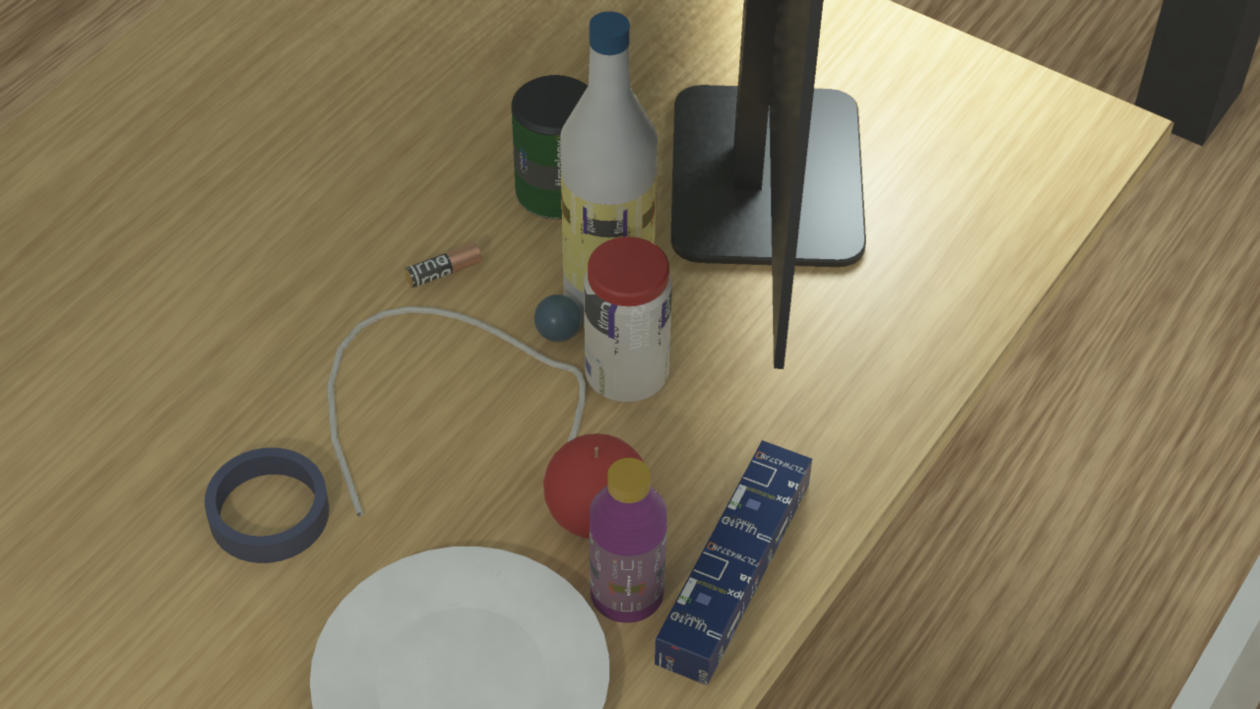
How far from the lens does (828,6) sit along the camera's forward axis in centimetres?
196.8

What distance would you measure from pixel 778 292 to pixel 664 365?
149 mm

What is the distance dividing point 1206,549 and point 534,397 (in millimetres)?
1164

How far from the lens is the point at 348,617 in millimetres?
1494

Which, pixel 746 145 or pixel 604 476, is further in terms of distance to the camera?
pixel 746 145

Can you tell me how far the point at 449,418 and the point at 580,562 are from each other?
0.18m

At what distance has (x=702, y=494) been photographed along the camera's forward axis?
5.211 feet

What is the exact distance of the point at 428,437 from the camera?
1622 millimetres

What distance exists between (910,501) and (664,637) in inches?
43.82

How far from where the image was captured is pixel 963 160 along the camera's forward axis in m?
1.83

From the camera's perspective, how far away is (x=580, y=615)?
149.7 centimetres

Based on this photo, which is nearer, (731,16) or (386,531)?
(386,531)

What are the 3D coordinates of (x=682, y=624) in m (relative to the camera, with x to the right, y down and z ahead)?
(0.038, 0.196, 1.468)

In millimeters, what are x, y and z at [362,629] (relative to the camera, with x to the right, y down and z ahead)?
(-197, 203, 1492)

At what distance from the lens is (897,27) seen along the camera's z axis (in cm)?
195.0

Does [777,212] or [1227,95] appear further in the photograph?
[1227,95]

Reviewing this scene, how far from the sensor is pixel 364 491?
1.59m

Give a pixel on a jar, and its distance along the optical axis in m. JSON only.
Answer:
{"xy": [627, 319], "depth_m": 1.562}
